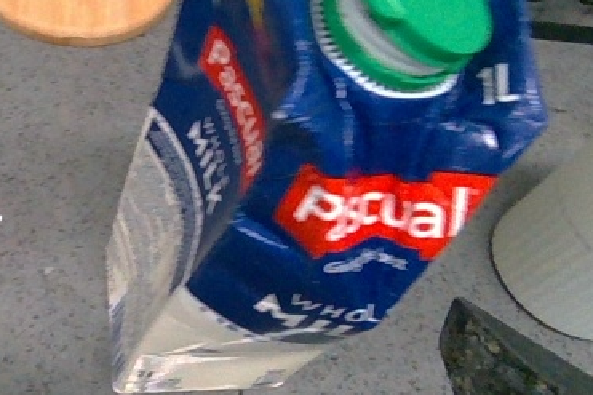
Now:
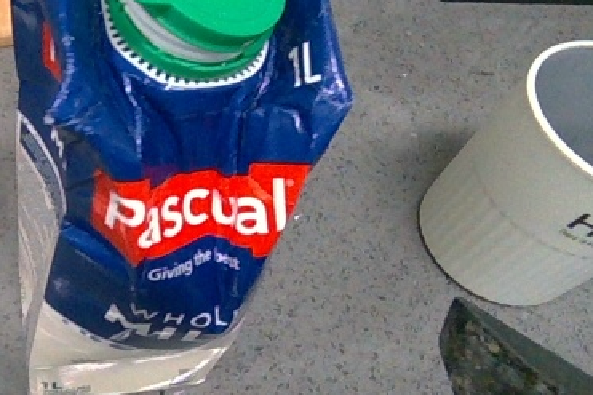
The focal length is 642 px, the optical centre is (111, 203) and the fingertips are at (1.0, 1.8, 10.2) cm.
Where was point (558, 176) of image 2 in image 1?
out of view
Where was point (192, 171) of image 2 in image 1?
[373, 175]
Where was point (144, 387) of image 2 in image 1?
[227, 385]
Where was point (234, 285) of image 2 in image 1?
[393, 284]
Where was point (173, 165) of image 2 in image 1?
[361, 167]
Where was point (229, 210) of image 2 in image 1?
[400, 213]
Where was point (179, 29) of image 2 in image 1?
[406, 43]
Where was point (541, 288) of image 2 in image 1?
out of view
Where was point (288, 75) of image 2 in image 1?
[477, 93]
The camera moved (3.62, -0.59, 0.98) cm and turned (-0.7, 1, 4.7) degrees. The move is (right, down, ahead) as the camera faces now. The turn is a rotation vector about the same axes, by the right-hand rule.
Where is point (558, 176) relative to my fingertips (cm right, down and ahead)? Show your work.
Same point in image 1: out of view, so can't triangulate
Depth: about 23.1 cm
Right of the camera: about 16.3 cm
Down from the camera: about -1.0 cm
Offset = (right, down, depth) - fingertips = (16.3, -1.0, 23.1) - (1.0, 1.8, 10.2) = (15.3, -2.8, 12.9) cm
Between the fingers? no
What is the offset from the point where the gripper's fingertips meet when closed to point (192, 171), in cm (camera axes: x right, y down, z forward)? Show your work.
Same point in image 1: (373, 175)
Lens distortion: small
Without the rotation = (373, 175) rotated by (0.7, -1, -4.7) degrees = (357, 147)
Disparity in x = 357 - 192 = 165 px
Pixels from centre = 357 - 111 = 246 px
Depth = (focal length * move right - pixels from centre * move ahead) / disparity = (642 * 3.62 - 246 * 0.98) / 165 = (2324.04 - 241.08) / 165 = 2082.96 / 165 = 12.6 cm
Right of the camera = (x - centre x) * depth / focal length = (192 - 111) * 12.6 / 642 = 1.6 cm
Down from the camera = (y - centre y) * depth / focal length = (171 - 203) * 12.6 / 642 = -0.6 cm
Offset = (right, down, depth) - fingertips = (1.6, -0.6, 12.6) - (1.0, 1.8, 10.2) = (0.6, -2.4, 2.4) cm
Between the fingers? no
